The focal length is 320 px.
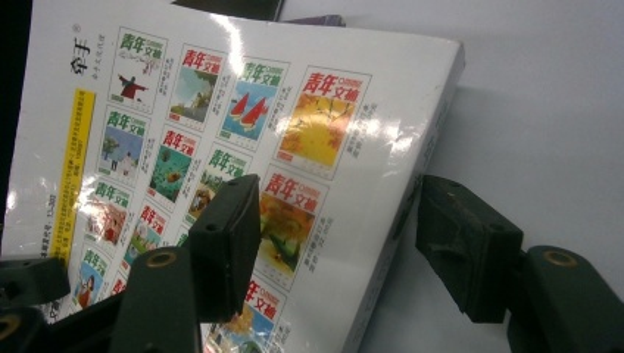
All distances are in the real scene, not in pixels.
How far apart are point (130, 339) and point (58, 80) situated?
0.207 metres

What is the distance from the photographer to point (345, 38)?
101mm

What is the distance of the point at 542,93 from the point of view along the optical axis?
93 mm

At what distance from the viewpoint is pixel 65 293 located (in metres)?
0.190

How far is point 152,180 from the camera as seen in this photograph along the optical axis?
6.47 inches

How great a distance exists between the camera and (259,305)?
10.8 cm

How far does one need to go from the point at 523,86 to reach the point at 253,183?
0.285 ft

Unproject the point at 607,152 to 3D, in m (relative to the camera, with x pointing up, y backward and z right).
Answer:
(0.006, -0.082, 0.077)

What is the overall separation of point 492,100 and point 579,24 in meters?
0.030

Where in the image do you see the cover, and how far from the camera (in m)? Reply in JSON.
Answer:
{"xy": [221, 125], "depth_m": 0.138}

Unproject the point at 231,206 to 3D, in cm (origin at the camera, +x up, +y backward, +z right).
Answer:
(-0.7, -8.1, -2.0)

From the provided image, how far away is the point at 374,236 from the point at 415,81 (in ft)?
0.145

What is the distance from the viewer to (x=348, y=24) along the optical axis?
0.144 metres

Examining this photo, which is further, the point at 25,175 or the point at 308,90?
the point at 25,175

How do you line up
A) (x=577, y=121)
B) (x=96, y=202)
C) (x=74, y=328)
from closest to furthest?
(x=74, y=328)
(x=577, y=121)
(x=96, y=202)

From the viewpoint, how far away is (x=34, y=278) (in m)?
0.178

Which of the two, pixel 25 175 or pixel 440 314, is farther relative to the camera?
pixel 25 175

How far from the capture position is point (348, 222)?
9.4 cm
